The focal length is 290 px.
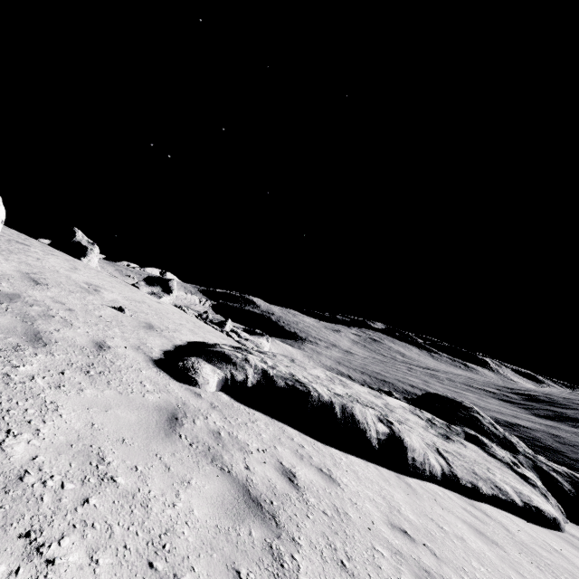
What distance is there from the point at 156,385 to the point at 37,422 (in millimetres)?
2272

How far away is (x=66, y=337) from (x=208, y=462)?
354cm

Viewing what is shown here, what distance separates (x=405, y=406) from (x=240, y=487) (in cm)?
1565

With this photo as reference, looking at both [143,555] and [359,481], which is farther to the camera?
[359,481]

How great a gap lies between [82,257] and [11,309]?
1830 centimetres

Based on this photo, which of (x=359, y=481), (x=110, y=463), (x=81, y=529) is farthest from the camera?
(x=359, y=481)

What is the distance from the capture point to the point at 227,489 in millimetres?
3391

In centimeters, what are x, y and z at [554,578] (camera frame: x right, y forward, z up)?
(522, 571, -570)

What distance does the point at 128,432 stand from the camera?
3.46 metres

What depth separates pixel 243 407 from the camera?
20.8ft

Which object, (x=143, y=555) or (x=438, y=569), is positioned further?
(x=438, y=569)

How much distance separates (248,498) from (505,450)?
60.0 feet

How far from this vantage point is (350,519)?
13.5 ft

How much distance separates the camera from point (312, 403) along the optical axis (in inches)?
288

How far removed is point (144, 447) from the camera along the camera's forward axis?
3357 millimetres

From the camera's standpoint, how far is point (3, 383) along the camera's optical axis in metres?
3.18

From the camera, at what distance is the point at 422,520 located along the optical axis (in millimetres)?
5305

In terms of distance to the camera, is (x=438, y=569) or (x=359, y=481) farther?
(x=359, y=481)

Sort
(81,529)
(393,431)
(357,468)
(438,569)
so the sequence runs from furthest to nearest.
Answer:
(393,431), (357,468), (438,569), (81,529)

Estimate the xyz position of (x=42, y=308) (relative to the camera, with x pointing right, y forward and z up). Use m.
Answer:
(-5.05, 5.93, -0.40)

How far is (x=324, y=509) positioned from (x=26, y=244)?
16303 mm

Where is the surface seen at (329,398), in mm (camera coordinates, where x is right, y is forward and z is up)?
(1070, 7695, -2898)

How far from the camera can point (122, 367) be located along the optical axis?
5.14m
